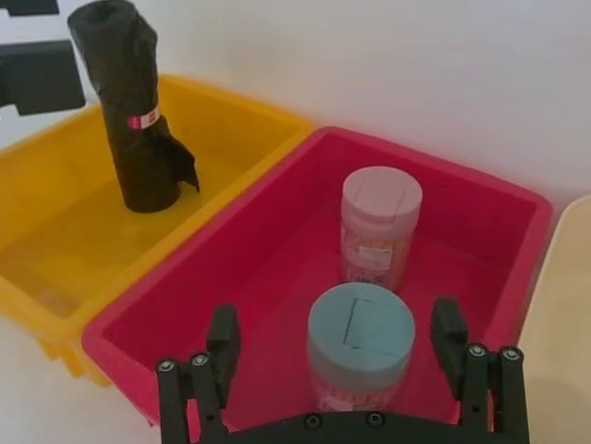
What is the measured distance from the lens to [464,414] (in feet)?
0.43

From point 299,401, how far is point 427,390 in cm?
7.7

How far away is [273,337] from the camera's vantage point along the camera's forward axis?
12.07 inches

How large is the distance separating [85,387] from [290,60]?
0.936 ft

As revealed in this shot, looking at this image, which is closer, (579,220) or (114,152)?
(579,220)

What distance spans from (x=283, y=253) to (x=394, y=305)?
5.98 inches

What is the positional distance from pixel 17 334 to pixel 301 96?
27.9 centimetres

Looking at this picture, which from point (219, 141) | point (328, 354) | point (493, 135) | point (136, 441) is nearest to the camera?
point (328, 354)

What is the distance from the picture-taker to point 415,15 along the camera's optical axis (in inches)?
12.09

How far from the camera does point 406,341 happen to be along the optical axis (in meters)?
0.20

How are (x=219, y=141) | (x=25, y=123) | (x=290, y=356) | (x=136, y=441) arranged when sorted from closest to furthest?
(x=136, y=441), (x=290, y=356), (x=219, y=141), (x=25, y=123)

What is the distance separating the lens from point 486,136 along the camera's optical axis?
1.080ft

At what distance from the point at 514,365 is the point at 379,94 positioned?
0.26 m

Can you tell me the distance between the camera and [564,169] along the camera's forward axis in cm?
31.1

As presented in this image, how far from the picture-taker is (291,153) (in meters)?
0.34

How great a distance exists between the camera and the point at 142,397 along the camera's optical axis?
204 millimetres

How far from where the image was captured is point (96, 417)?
0.27 meters

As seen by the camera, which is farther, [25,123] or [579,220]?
[25,123]

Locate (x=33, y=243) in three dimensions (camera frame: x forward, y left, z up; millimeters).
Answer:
(372, 207, -17)

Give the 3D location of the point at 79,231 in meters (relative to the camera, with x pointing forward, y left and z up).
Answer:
(0.382, 0.176, -0.008)

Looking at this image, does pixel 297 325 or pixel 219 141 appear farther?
pixel 219 141

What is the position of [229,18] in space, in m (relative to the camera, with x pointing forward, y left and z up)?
(0.395, 0.057, 0.175)

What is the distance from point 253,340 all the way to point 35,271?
0.585 ft
